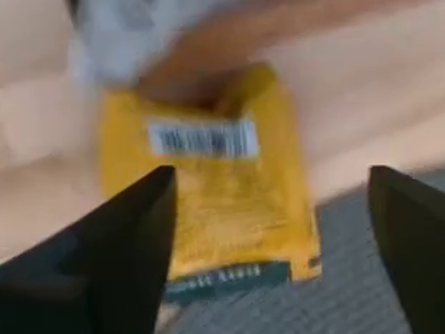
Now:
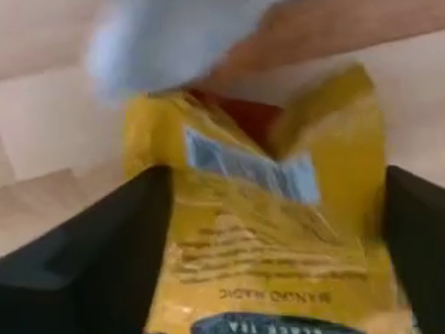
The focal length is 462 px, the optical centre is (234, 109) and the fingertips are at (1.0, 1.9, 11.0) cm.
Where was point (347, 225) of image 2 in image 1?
[276, 176]
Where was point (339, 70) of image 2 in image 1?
[251, 67]
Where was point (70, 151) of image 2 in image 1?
[58, 138]
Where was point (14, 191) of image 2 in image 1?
[17, 170]
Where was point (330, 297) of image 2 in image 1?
[264, 241]
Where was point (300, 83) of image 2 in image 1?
[224, 78]
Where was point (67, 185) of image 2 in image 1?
[59, 164]
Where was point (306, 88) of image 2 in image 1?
[228, 81]
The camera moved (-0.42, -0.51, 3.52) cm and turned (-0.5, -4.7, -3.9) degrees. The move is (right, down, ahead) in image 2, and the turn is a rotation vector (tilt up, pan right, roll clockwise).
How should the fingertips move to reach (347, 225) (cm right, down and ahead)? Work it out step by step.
Same point in image 1: (276, 176)
Lens distortion: small
Without the rotation = (276, 176) rotated by (0.5, 4.7, 3.9) degrees = (310, 177)
Shift in y = 177 - 225 = -48 px
Pixels from centre = 177 - 109 = 68 px
Depth = (focal length * move down - pixels from centre * move ahead) / shift = (462 * (-0.51) - 68 * 3.52) / (-48) = (-235.62 - 239.36) / (-48) = -474.98 / (-48) = 9.9 cm
Right of the camera = (x - centre x) * depth / focal length = (347 - 234) * 9.9 / 462 = 2.4 cm
Down from the camera = (y - centre y) * depth / focal length = (225 - 109) * 9.9 / 462 = 2.5 cm
Offset = (right, down, depth) - fingertips = (2.4, 2.5, 9.9) - (1.0, 1.9, 11.0) = (1.4, 0.6, -1.1) cm
Is that point where the fingertips would close? yes
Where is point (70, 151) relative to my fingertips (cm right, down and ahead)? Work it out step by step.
Same point in image 1: (58, 138)
Lens distortion: small
Without the rotation = (58, 138) rotated by (0.5, 4.7, 3.9) degrees = (99, 123)
Shift in x = 99 - 70 = 29 px
Pixels from centre = 99 - 234 = -135 px
Depth = (focal length * move right - pixels from centre * move ahead) / shift = (462 * (-0.42) - (-135) * 3.52) / 29 = (-194.04 - (-475.2)) / 29 = 281.16 / 29 = 9.7 cm
Right of the camera = (x - centre x) * depth / focal length = (70 - 234) * 9.7 / 462 = -3.4 cm
Down from the camera = (y - centre y) * depth / focal length = (151 - 109) * 9.7 / 462 = 0.9 cm
Offset = (right, down, depth) - fingertips = (-3.4, 0.9, 9.7) - (1.0, 1.9, 11.0) = (-4.4, -1.0, -1.3) cm
Is that point where the fingertips would close? maybe
